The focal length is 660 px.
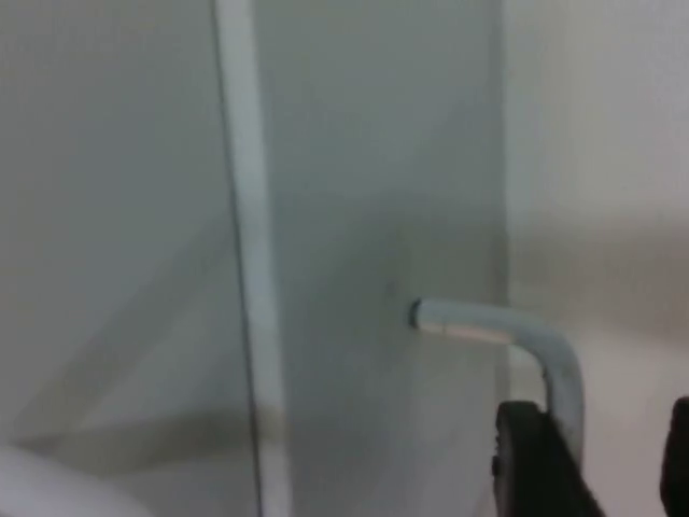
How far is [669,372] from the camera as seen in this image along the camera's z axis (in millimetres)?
148

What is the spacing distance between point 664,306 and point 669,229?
0.66 inches

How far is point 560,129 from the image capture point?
0.502 ft

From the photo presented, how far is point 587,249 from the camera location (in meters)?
0.15

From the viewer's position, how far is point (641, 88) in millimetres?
142

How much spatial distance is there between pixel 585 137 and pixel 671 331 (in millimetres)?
47

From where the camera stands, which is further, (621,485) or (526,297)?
(526,297)

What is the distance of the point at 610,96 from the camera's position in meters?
0.15

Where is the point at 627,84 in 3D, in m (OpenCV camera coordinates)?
(0.060, -0.040, 0.143)

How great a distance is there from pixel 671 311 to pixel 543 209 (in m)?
0.04

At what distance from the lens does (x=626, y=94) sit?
5.66 inches

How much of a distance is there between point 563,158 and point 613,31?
0.093 feet

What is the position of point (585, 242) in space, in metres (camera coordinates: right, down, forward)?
(0.055, -0.006, 0.154)

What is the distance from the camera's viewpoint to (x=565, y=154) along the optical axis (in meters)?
0.15

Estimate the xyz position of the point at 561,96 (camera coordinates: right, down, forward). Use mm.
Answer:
(48, -40, 152)

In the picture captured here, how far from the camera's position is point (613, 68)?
144 millimetres

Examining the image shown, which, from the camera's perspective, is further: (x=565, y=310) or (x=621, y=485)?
(x=565, y=310)

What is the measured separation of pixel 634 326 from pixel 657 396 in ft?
0.05

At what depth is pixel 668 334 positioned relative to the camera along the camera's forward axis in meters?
0.15

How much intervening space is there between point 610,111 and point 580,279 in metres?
0.04
